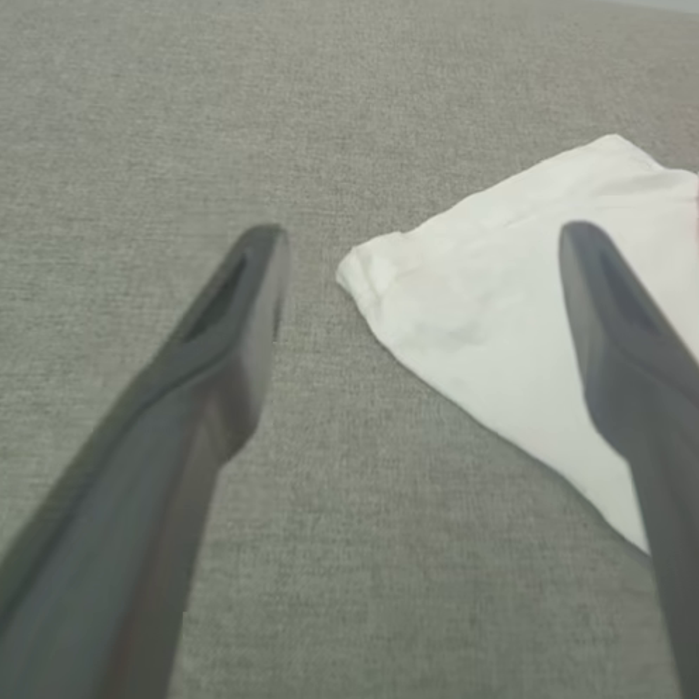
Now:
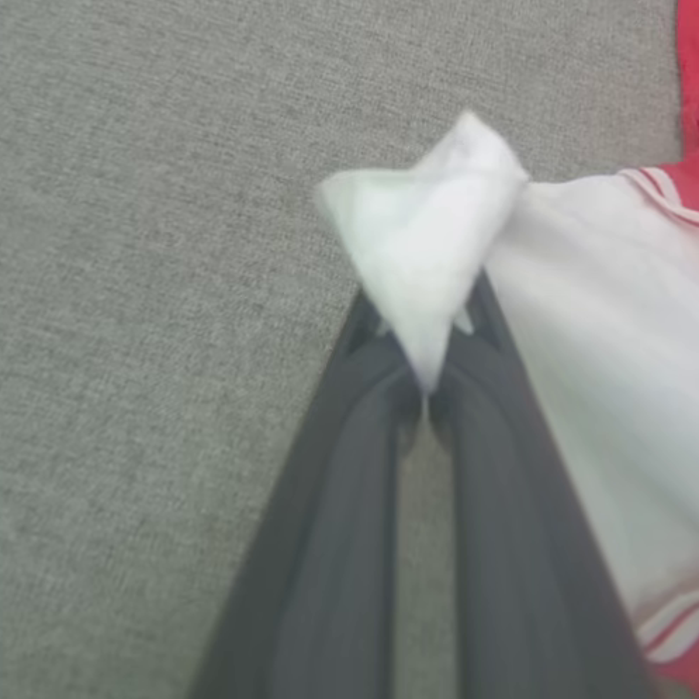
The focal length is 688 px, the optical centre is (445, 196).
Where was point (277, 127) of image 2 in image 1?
out of view
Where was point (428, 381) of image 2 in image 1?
moved
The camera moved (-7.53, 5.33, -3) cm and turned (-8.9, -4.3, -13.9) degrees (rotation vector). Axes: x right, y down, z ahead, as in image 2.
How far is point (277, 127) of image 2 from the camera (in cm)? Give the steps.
In image 1: out of view, so can't triangulate
Depth by eye ≈ 19.5 cm
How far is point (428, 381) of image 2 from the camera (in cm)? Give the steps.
In image 1: it moved, so can't triangulate
Depth by eye ≈ 7.7 cm
